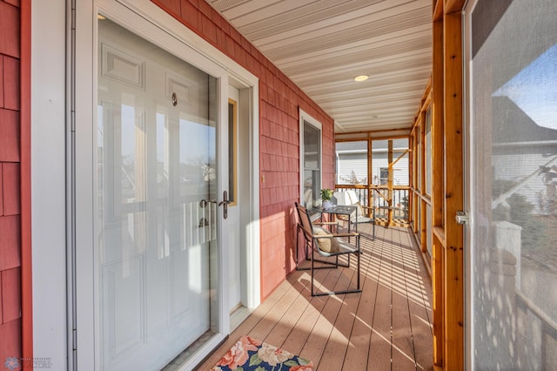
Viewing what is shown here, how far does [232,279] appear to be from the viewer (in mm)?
2309

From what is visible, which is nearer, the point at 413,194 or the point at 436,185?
the point at 436,185

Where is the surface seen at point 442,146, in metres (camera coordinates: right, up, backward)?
(0.96, 0.23, -1.47)

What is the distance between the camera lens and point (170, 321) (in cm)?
159

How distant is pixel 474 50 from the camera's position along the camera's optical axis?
106cm

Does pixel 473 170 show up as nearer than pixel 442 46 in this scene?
Yes

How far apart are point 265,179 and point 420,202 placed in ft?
9.71

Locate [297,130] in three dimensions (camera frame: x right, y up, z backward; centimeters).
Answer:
(25, 75, -340)

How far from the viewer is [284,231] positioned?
9.96 feet

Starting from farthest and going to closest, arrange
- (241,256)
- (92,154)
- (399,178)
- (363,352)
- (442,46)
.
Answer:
(399,178)
(241,256)
(363,352)
(442,46)
(92,154)

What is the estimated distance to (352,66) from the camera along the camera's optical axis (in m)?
2.72

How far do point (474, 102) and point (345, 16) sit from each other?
1.27 meters

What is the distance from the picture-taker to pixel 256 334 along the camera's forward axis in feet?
6.48

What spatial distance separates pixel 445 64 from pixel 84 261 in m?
1.90

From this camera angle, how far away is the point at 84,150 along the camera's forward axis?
3.42ft

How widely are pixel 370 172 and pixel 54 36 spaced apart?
627 centimetres

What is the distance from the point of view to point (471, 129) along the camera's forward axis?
110cm

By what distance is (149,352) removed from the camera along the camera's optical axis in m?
1.46

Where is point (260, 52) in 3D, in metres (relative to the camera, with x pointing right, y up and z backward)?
(-0.17, 1.29, -2.45)

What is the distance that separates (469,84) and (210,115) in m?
1.52

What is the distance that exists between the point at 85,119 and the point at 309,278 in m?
2.70

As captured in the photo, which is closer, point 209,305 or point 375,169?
point 209,305

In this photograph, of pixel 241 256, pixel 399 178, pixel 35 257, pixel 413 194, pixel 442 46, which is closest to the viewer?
pixel 35 257
